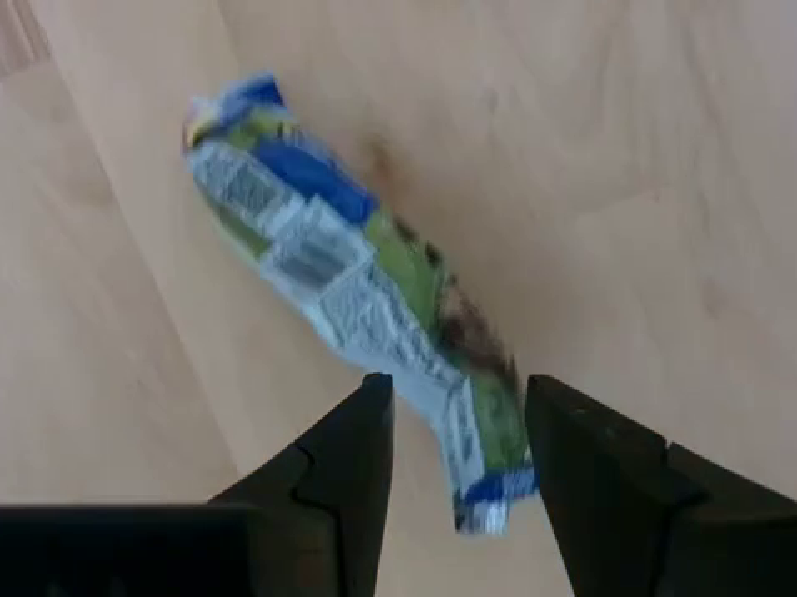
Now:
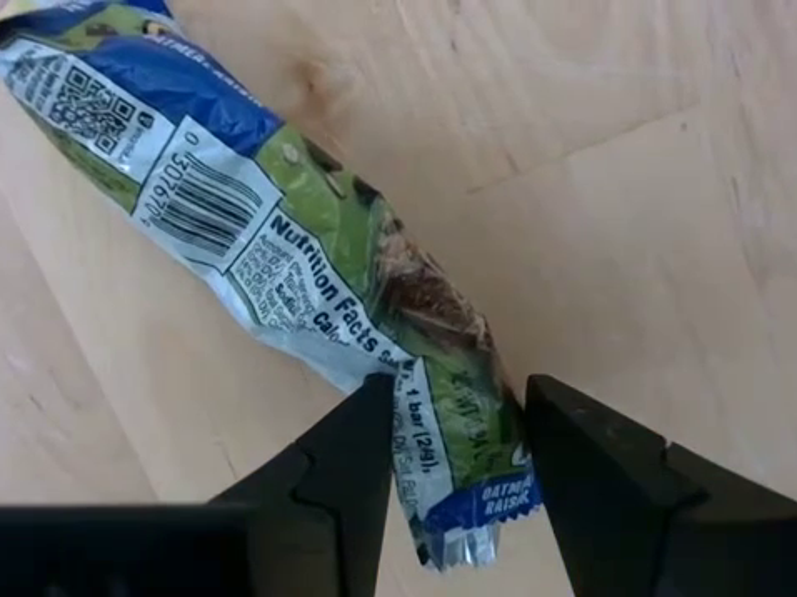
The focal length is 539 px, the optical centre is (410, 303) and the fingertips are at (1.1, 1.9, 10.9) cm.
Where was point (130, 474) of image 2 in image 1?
[213, 443]
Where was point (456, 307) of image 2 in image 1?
[492, 340]
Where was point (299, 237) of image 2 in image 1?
[382, 283]
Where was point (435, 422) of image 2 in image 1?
[475, 423]
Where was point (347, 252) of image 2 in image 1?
[418, 296]
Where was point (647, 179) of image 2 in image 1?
[630, 234]
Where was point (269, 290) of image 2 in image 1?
[354, 320]
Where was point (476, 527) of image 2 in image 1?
[496, 501]
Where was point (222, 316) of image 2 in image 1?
[308, 333]
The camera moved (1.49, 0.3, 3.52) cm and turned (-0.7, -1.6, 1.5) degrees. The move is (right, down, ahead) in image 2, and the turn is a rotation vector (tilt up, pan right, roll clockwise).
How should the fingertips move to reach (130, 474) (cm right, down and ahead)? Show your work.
In image 1: (213, 443)
Lens distortion: small
Corrected for the turn = (213, 443) rotated by (0.7, 1.6, -1.5) degrees = (234, 440)
Shift in x = 234 − 130 = 104 px
Pixels from centre = 234 − 410 = -176 px
Depth = (focal length × move right − pixels from centre × move ahead) / shift = (539 × 1.49 − (-176) × 3.52) / 104 = (803.11 − (-619.52)) / 104 = 1422.63 / 104 = 13.7 cm
Right of the camera = (x − centre x) × depth / focal length = (130 − 410) × 13.7 / 539 = -7.1 cm
Down from the camera = (y − centre y) × depth / focal length = (474 − 303) × 13.7 / 539 = 4.3 cm
From the fingertips = (right, down, depth) − fingertips = (-7.1, 4.3, 13.7) − (1.1, 1.9, 10.9) = (-8.2, 2.4, 2.8) cm
Between the fingers? no
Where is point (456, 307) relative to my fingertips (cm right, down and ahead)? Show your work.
In image 1: (492, 340)
Lens distortion: small
Corrected for the turn = (492, 340) rotated by (0.7, 1.6, -1.5) degrees = (508, 331)
Shift in x = 508 − 456 = 52 px
Pixels from centre = 508 − 410 = 98 px
Depth = (focal length × move right − pixels from centre × move ahead) / shift = (539 × 1.49 − 98 × 3.52) / 52 = (803.11 − 344.96) / 52 = 458.15 / 52 = 8.8 cm
Right of the camera = (x − centre x) × depth / focal length = (456 − 410) × 8.8 / 539 = 0.8 cm
Down from the camera = (y − centre y) × depth / focal length = (307 − 303) × 8.8 / 539 = 0.1 cm
From the fingertips = (right, down, depth) − fingertips = (0.8, 0.1, 8.8) − (1.1, 1.9, 10.9) = (-0.3, -1.8, -2.1) cm
Between the fingers? no
